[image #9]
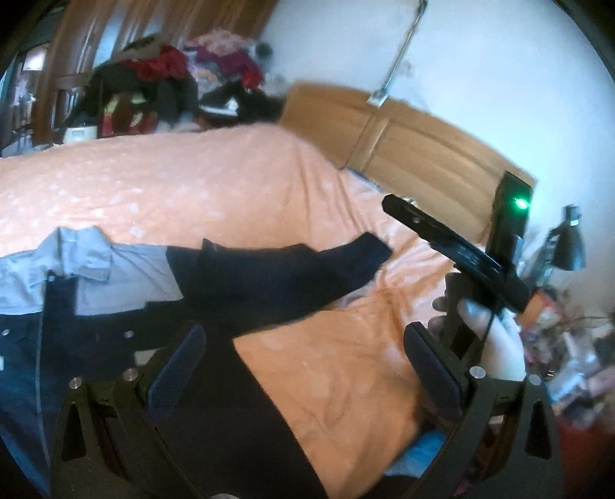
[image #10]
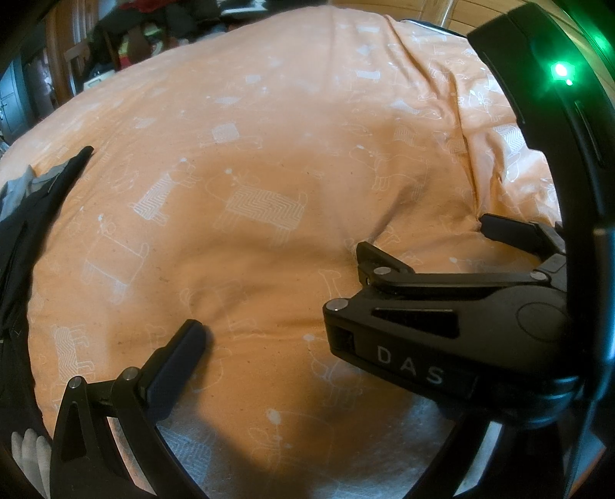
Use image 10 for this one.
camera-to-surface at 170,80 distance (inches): 8
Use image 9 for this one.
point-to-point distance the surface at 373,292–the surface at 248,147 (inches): 29
